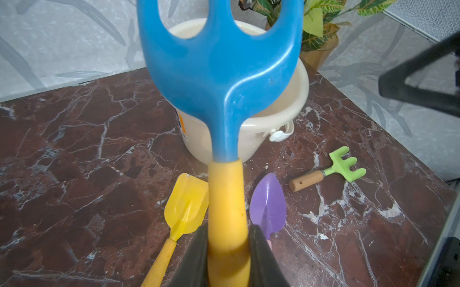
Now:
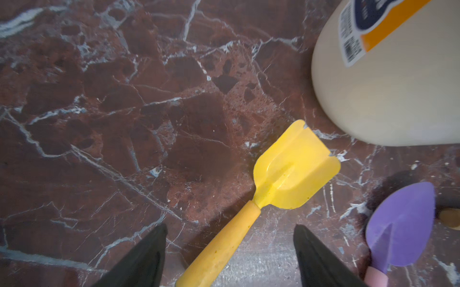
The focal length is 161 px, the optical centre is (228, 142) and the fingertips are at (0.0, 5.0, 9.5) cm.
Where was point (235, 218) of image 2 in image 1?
[158, 256]
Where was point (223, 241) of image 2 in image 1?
[150, 275]
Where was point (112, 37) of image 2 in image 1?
[43, 177]
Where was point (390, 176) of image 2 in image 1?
[255, 179]
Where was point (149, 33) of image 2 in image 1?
[72, 164]
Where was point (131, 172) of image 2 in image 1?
[70, 266]
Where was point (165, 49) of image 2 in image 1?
[86, 168]
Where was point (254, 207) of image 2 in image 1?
[170, 242]
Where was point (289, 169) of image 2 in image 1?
[189, 205]
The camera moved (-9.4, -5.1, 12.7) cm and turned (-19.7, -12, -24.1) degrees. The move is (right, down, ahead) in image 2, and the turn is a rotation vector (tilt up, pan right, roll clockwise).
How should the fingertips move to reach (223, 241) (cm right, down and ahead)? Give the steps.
In image 1: (150, 275)
Lens distortion: small
Without the rotation = (150, 275) rotated by (19.7, 12, 24.1) degrees = (170, 169)
Disparity in y = 169 − 241 = -72 px
Pixels from centre = 169 − 142 = 27 px
Depth = (focal length × move down − pixels from centre × move ahead) ÷ disparity = (161 × (-5.1) − 27 × 12.7) ÷ (-72) = (-821.1 − 342.9) ÷ (-72) = -1164 ÷ (-72) = 16.2 cm
Right of the camera ≈ -0.5 cm
Down from the camera ≈ 9.4 cm
From the fingertips = (right, down, depth) − fingertips = (-0.5, 9.4, 16.2) − (0.0, 5.0, 9.5) = (-0.5, 4.4, 6.7) cm
Is that point where the fingertips would close? no
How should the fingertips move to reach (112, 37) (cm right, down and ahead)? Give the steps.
In image 1: (43, 177)
Lens distortion: small, but non-square pixels can throw off triangulation
Estimated depth ≈ 19.1 cm
Right of the camera ≈ -13.8 cm
Down from the camera ≈ -11.7 cm
From the fingertips = (right, down, depth) − fingertips = (-13.8, -11.7, 19.1) − (0.0, 5.0, 9.5) = (-13.8, -16.7, 9.6) cm
Is that point where the fingertips would close? no
